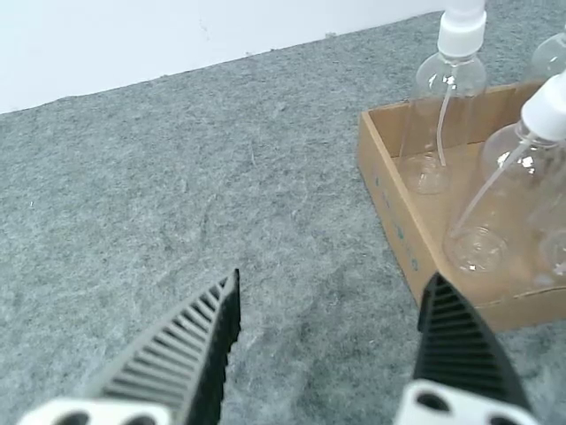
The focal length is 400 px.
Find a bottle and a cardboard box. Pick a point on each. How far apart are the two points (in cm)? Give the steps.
Bottle: pixel (451, 80), depth: about 23.7 cm
Cardboard box: pixel (416, 219), depth: about 22.0 cm
Difference in the image plane: about 8.6 cm
Depth difference = 23.7 - 22.0 = 1.7 cm
Straight-line distance = sqrt(difference in the image plane^2 + depth difference^2) = sqrt(8.6^2 + 1.7^2) = 8.8 cm
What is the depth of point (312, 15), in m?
0.468
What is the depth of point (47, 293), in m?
0.278
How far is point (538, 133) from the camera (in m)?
0.186
